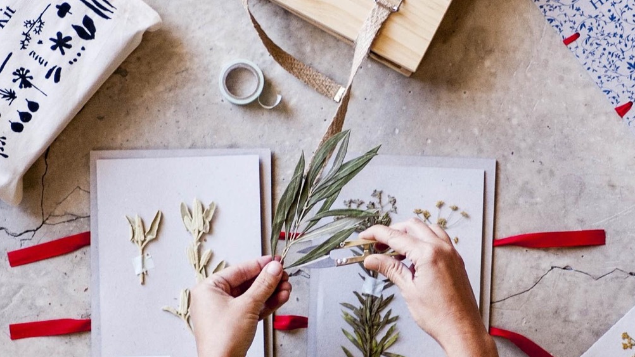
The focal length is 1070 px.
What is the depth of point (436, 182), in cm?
129.8
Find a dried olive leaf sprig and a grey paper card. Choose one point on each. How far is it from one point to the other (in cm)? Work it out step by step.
Dried olive leaf sprig: at (320, 201), depth ≈ 125.8 cm
Grey paper card: at (369, 295), depth ≈ 129.1 cm
Offset in the image plane ≈ 12.8 cm
Depth offset = 129.1 - 125.8 = 3.3 cm
Straight-line distance = sqrt(offset in the image plane^2 + depth offset^2) = sqrt(12.8^2 + 3.3^2) = 13.2 cm
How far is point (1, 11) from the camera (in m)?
1.259
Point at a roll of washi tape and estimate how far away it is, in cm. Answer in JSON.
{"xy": [239, 81], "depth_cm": 130.8}
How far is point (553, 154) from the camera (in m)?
1.310
